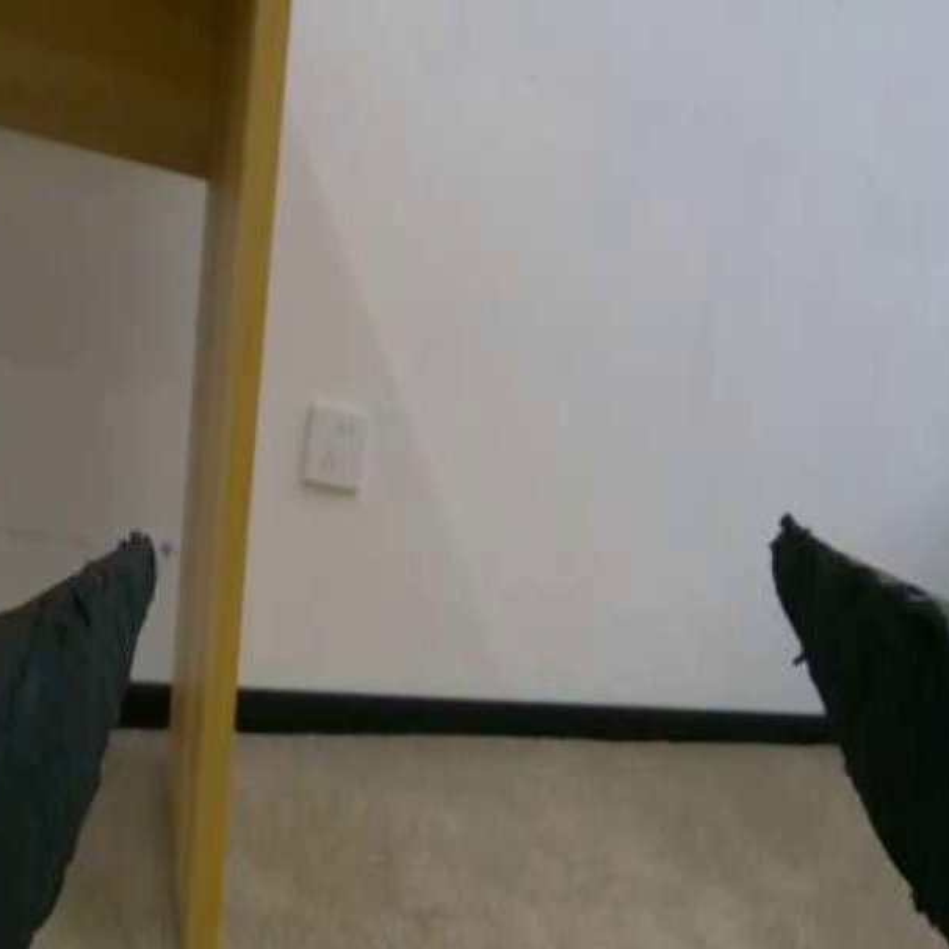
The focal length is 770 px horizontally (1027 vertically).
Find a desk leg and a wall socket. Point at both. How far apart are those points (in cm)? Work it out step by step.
Desk leg: pixel (241, 193), depth ≈ 58.1 cm
Wall socket: pixel (335, 425), depth ≈ 111.3 cm
Offset across the image ≈ 6.3 cm
Depth offset = 111.3 - 58.1 = 53.2 cm
Total distance = √(offset across the image² + depth offset²) = √(6.3² + 53.2²) = 53.6 cm
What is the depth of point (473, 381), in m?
1.163
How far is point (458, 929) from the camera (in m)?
0.809
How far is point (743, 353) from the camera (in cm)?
129.9
